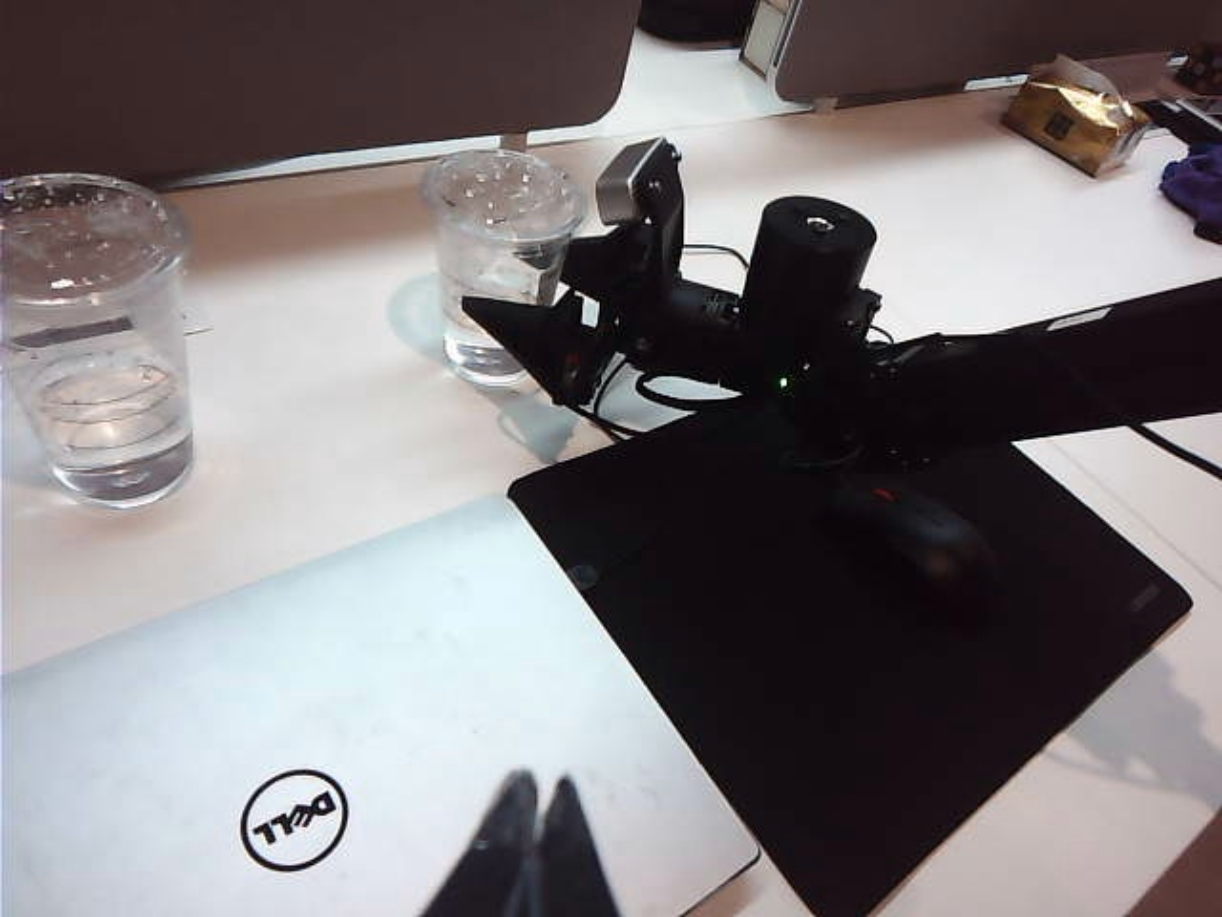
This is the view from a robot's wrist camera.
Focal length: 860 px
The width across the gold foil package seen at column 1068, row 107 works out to 6 in.
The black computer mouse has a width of 2 in.
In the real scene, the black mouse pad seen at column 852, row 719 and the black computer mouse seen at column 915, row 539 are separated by 5 in, point to point.
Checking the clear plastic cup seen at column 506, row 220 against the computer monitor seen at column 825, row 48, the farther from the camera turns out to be the computer monitor.
